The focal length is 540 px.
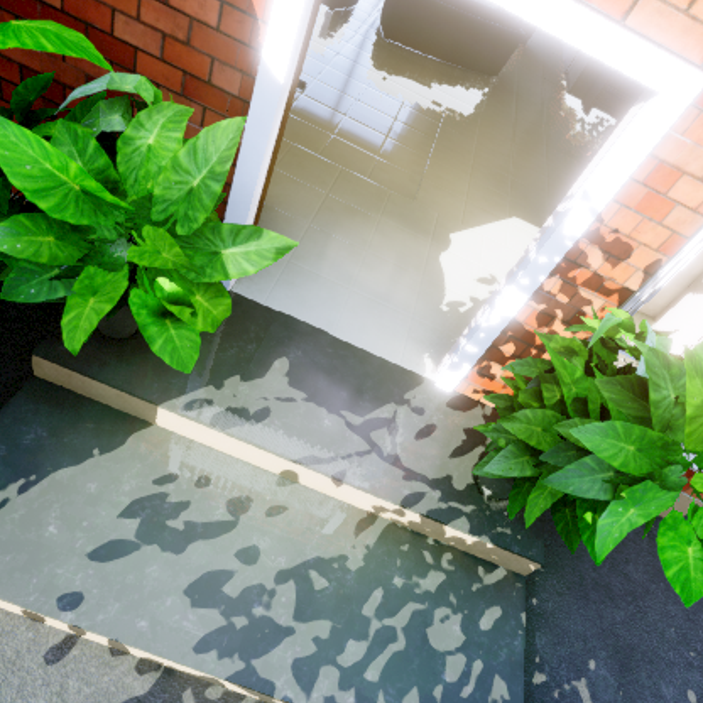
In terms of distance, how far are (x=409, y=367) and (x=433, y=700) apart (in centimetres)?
190

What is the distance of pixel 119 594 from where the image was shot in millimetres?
2474

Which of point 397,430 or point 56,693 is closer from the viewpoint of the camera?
point 56,693

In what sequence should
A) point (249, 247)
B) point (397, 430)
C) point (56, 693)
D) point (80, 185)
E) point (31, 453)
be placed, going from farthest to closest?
point (397, 430), point (31, 453), point (56, 693), point (249, 247), point (80, 185)

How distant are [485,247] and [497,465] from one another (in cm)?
312

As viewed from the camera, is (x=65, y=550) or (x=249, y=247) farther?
(x=65, y=550)

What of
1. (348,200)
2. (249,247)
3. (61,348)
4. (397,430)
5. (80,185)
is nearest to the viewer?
(80,185)

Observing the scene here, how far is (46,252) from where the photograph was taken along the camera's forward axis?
1573 mm

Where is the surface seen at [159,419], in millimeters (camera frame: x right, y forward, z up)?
(-1031, 2987, -366)

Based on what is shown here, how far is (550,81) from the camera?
9371mm

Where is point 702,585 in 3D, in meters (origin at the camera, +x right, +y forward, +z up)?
(1.19, 1.80, -0.79)

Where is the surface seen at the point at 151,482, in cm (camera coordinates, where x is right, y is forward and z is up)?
(-101, 283, -66)

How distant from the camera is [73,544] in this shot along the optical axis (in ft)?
8.31

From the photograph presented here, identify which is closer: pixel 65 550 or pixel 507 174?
pixel 65 550

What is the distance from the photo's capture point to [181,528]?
2.74m

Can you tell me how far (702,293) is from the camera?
4769mm

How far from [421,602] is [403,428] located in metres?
0.97

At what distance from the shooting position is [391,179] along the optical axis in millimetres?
5208

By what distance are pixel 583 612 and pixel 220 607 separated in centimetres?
226

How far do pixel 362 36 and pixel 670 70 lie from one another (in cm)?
636

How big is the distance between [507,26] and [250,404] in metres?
7.32

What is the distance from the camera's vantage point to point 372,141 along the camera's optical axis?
5.58m

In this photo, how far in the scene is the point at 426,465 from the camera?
3226mm
